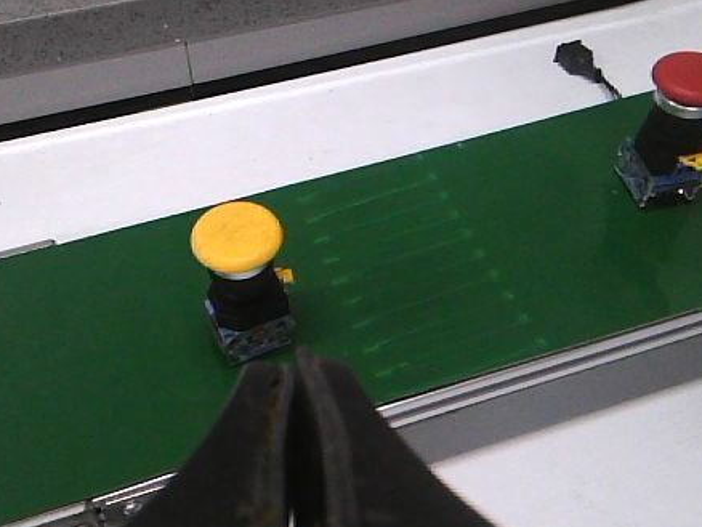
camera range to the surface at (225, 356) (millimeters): 368
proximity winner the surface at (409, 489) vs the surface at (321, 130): surface at (409, 489)
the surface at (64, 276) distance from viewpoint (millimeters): 399
